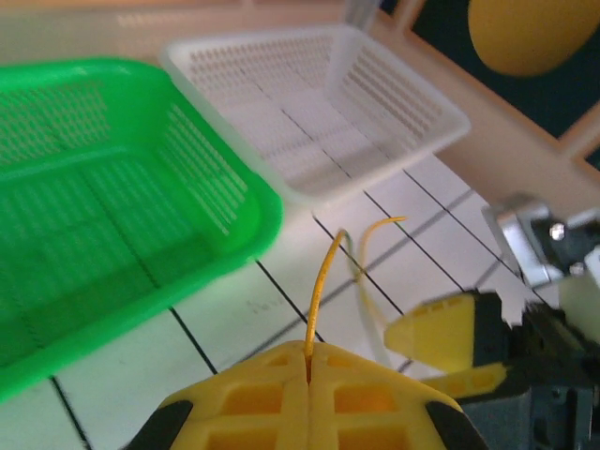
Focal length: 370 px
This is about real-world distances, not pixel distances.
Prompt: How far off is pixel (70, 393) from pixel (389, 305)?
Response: The real-world distance between pixel (389, 305) and pixel (70, 393) is approximately 30.6 cm.

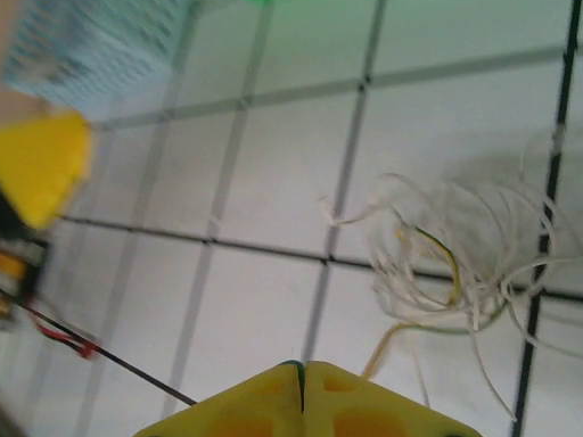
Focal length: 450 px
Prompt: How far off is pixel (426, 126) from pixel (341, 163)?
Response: The real-world distance between pixel (341, 163) and pixel (426, 126) is approximately 5.0 cm.

